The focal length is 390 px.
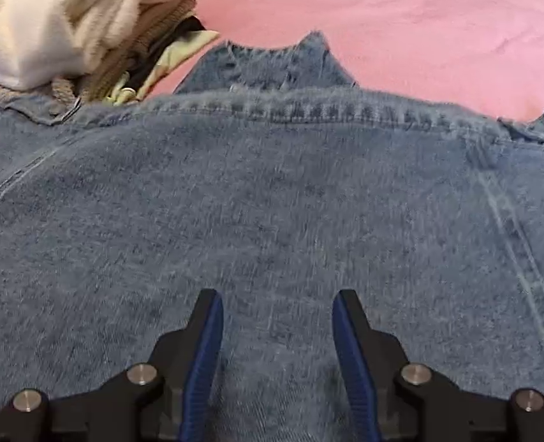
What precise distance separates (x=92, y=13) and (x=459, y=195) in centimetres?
33.9

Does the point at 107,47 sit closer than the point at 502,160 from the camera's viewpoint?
No

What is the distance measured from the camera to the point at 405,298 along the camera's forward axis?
0.529 ft

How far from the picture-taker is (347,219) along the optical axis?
0.629 feet

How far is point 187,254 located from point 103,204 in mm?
59

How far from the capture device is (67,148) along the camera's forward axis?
0.22m

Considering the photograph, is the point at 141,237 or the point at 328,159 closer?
the point at 141,237

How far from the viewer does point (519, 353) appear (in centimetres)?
13.5

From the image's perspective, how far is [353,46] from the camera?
1.297 ft

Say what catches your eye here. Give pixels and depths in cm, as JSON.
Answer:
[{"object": "blue denim jacket", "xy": [276, 193], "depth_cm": 19.8}, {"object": "pink bed", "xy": [467, 14], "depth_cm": 47.3}]

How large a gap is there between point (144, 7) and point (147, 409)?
42.3 centimetres

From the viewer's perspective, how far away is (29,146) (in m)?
0.23

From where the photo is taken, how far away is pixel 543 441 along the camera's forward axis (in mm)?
53

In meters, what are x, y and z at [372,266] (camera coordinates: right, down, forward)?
(0.046, 0.021, 0.173)

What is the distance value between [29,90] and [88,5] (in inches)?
4.35

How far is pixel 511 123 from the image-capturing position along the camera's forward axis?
0.24 meters

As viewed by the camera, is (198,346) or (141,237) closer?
(198,346)

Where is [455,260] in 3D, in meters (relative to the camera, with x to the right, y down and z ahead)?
(0.089, 0.020, 0.175)
